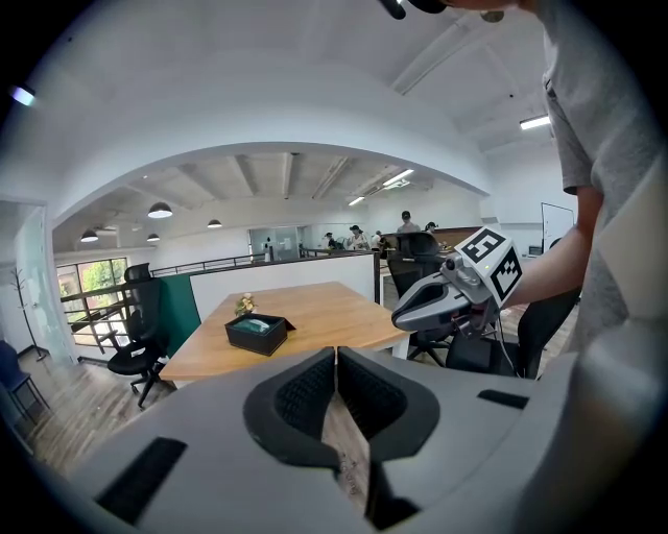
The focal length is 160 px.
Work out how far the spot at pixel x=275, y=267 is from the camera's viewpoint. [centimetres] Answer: Somewhere near 136.2 centimetres.
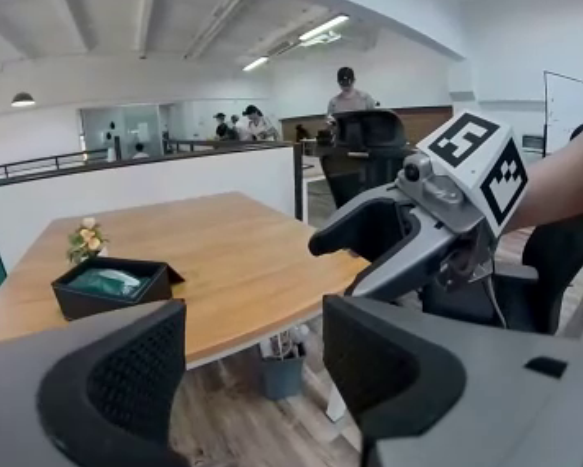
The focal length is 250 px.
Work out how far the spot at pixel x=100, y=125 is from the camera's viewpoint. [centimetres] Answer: Somewhere near 437.4 centimetres.
